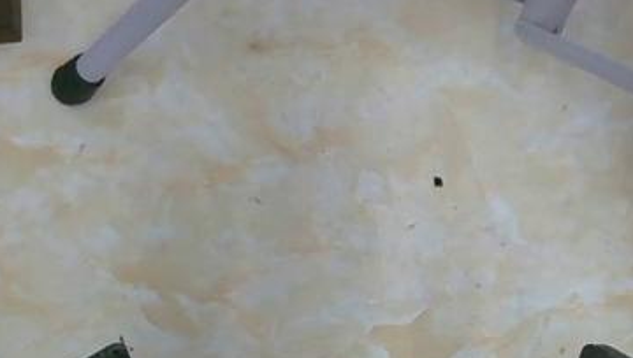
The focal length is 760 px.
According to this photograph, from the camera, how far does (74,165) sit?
37.4 centimetres

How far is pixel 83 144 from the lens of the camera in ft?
1.240

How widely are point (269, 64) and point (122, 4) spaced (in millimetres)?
83

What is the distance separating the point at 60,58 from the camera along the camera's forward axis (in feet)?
1.295

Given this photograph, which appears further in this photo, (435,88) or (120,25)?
(435,88)

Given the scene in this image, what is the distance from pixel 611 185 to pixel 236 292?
190mm

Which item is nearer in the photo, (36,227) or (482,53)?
(36,227)

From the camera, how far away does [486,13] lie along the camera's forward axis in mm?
405

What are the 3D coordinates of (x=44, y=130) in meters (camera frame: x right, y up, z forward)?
(-0.132, 0.023, 0.381)

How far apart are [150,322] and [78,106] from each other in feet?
0.378

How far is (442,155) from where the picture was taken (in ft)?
1.233

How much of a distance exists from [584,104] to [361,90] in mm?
114

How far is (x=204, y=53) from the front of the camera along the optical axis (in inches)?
15.59

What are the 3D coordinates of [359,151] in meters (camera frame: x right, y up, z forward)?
(0.021, 0.013, 0.377)

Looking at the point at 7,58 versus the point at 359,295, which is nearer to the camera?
the point at 359,295

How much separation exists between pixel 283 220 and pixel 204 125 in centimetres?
6.3

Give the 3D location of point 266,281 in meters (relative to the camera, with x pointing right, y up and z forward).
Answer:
(-0.023, -0.048, 0.353)

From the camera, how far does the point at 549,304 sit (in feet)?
1.145

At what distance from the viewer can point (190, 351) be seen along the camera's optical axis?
342 mm

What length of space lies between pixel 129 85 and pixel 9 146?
64mm

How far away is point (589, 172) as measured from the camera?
0.373m
